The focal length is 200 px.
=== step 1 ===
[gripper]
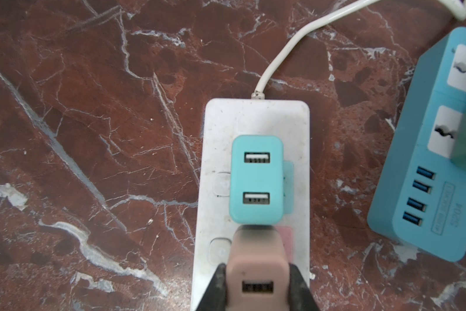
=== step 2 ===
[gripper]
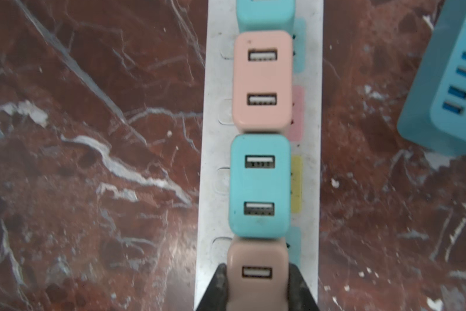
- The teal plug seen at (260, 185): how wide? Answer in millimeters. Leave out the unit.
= 25
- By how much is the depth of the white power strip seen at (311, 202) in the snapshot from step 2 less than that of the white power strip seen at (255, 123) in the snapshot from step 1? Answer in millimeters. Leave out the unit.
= 22
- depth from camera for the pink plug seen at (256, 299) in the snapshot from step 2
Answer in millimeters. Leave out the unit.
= 77
